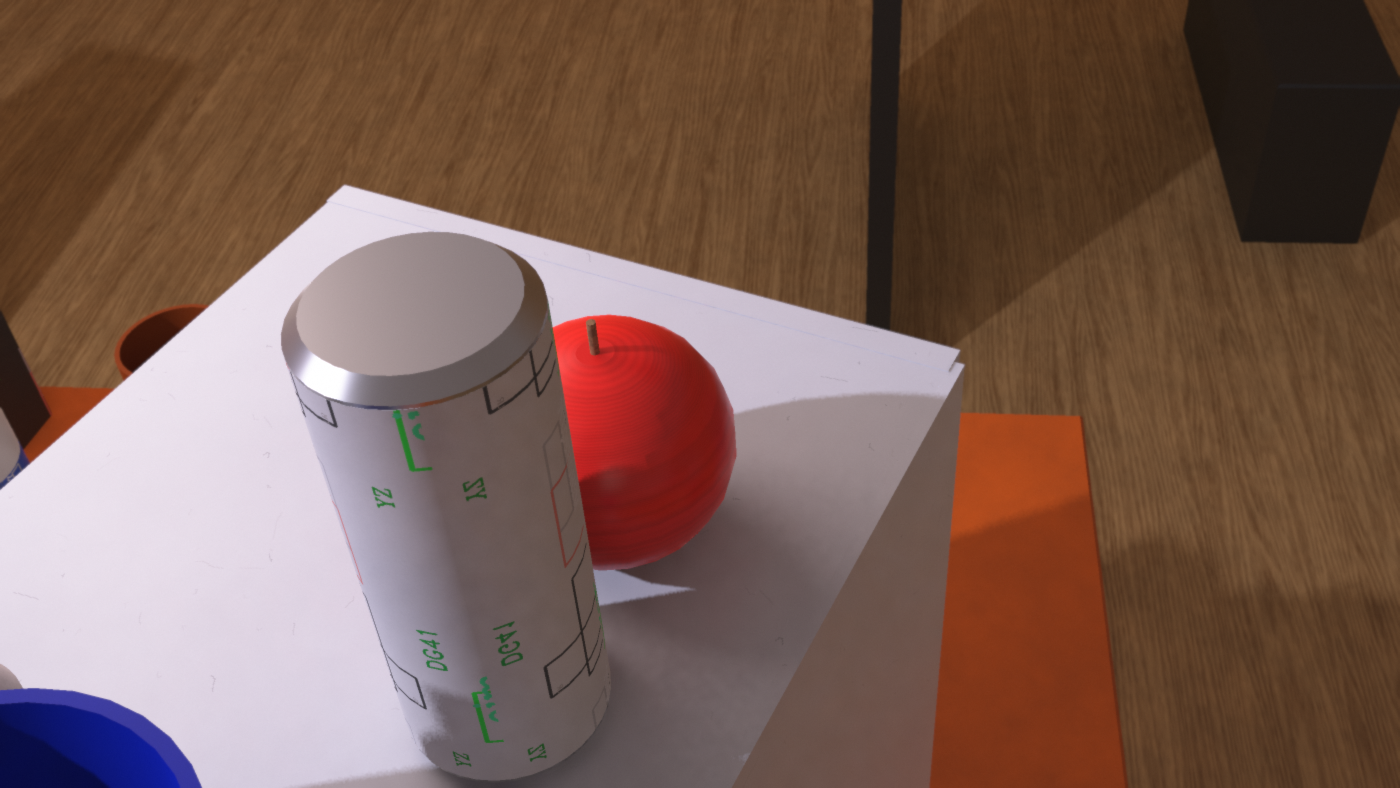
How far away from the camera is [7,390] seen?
0.915 meters

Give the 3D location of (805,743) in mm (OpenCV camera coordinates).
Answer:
(30, 98, 411)

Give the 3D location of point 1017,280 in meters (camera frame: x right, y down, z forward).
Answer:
(0.496, -0.177, 2.286)

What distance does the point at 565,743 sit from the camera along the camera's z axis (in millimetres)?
356

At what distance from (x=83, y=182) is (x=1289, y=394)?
207.4cm

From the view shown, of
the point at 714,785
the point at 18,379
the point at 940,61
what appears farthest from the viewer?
the point at 940,61

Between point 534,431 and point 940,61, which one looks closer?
point 534,431

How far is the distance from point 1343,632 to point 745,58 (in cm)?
158.5

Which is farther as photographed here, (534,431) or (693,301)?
(693,301)

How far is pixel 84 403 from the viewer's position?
3.176 ft

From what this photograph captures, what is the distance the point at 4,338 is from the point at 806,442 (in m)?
0.658

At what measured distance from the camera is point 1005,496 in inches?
33.76

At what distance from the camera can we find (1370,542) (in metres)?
1.857

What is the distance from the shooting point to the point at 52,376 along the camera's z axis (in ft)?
7.398

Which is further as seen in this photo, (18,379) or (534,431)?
(18,379)

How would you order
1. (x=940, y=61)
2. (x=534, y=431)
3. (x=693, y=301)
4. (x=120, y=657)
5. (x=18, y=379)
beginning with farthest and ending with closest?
(x=940, y=61) → (x=18, y=379) → (x=693, y=301) → (x=120, y=657) → (x=534, y=431)

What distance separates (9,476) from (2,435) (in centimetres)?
2.3

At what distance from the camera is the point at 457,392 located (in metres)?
0.273

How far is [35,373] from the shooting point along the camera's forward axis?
89.08 inches

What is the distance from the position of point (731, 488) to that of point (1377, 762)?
4.785 ft

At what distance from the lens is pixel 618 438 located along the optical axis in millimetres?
367

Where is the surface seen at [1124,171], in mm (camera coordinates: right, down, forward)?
(721, -378, 2484)

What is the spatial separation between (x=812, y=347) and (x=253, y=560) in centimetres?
18.5
